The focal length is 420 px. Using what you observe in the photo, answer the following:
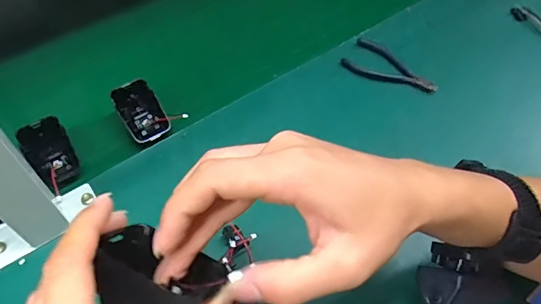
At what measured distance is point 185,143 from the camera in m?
0.470

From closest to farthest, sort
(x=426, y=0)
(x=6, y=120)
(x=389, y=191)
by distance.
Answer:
(x=389, y=191) → (x=426, y=0) → (x=6, y=120)

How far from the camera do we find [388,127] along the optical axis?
58.7 cm

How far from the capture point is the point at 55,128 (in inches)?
17.87

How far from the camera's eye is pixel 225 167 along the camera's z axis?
0.646ft

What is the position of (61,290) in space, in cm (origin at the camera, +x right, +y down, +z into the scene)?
(-9.1, 6.0, 18.1)

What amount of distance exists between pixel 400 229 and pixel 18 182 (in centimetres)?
29.2

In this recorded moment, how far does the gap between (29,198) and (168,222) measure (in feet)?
0.694

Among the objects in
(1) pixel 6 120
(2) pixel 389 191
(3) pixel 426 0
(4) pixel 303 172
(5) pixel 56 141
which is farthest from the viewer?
(1) pixel 6 120

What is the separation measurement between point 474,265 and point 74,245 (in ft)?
0.831

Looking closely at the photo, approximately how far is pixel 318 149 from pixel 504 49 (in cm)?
62.5

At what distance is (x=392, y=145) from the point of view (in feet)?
2.000

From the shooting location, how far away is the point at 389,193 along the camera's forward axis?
218 millimetres

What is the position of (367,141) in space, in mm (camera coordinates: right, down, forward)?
(138, -15, 593)

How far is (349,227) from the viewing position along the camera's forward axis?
0.201 metres

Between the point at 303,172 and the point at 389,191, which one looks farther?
the point at 389,191

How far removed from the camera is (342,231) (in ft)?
0.663

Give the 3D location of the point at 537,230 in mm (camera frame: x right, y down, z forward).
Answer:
(172, 51, 270)

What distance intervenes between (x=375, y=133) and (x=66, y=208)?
400 millimetres

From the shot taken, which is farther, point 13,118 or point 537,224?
point 13,118

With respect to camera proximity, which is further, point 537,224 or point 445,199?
point 537,224

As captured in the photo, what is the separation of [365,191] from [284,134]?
1.99 inches

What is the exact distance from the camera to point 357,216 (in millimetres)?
203
